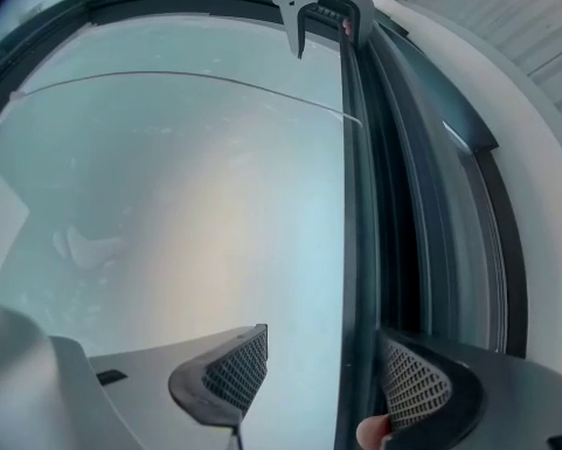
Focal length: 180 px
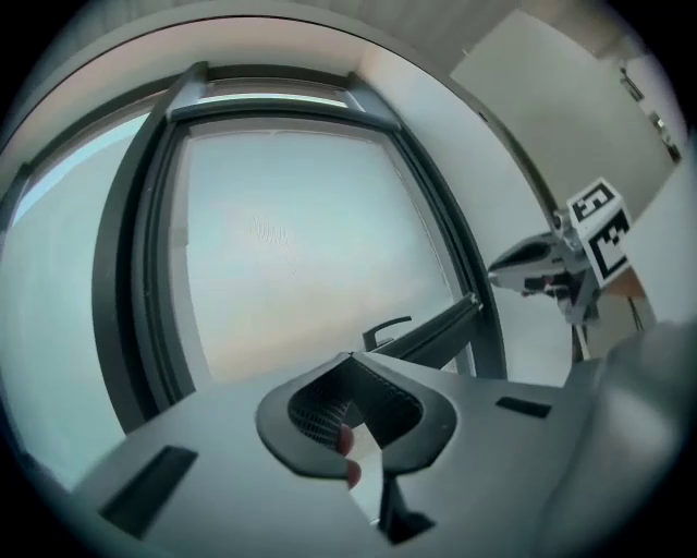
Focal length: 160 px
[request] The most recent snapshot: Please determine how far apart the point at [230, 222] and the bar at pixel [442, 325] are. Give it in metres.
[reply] 0.586 m.
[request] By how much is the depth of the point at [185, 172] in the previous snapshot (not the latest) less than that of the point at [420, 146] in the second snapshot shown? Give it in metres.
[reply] 0.380 m.
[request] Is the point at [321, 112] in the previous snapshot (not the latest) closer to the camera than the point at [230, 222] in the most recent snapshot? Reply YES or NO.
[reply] YES.
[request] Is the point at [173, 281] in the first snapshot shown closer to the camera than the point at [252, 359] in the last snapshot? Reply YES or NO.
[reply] YES.
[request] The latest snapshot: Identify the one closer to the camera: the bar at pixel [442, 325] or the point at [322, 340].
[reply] The point at [322, 340].
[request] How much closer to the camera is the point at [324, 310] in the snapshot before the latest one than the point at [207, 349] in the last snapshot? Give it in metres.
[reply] 0.096 m.
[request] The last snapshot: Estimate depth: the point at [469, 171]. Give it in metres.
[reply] 0.432 m.
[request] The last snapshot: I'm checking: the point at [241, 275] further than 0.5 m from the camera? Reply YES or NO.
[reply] NO.
